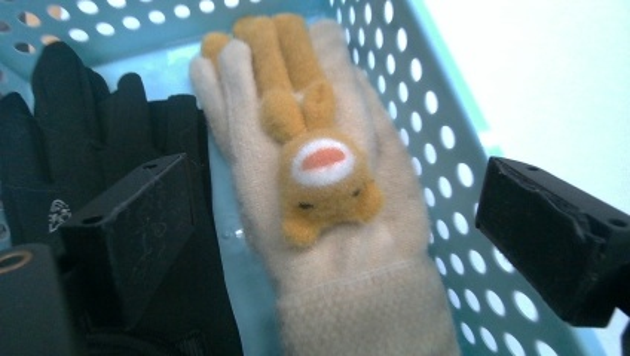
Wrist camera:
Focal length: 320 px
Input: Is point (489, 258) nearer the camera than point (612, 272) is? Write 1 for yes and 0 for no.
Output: 0
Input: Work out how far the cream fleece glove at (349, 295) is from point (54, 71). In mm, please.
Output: 188mm
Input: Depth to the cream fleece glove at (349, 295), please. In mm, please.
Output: 121mm
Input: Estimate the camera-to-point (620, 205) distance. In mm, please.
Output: 185mm
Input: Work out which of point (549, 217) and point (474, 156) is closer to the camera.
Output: Point (549, 217)
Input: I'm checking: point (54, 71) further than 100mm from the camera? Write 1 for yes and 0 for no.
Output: 1
